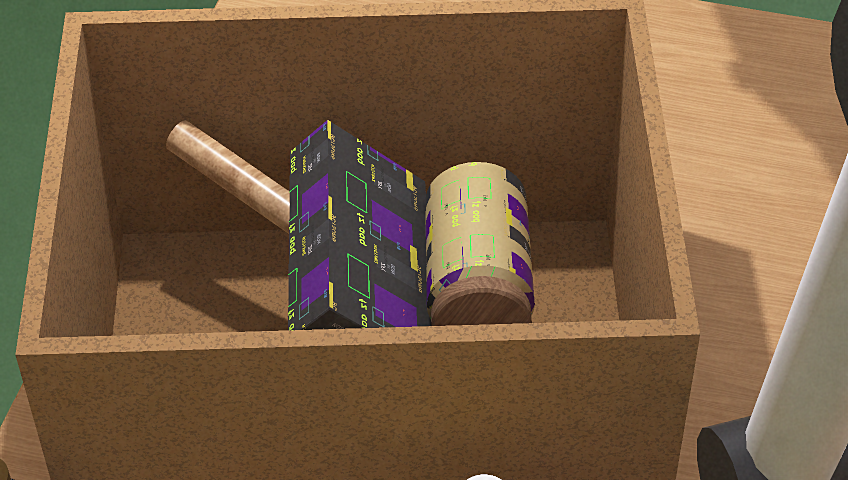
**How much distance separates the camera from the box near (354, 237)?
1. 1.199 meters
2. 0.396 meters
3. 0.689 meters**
1

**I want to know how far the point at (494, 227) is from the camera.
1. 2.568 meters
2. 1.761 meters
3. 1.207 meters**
3

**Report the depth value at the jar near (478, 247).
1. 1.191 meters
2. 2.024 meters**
1

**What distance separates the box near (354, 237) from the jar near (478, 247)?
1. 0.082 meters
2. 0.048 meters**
1

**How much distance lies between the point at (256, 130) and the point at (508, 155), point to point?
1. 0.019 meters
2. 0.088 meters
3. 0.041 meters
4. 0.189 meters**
4

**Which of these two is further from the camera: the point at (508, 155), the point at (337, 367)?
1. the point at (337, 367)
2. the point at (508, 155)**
2

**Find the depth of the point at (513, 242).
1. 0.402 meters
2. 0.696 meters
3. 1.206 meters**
3

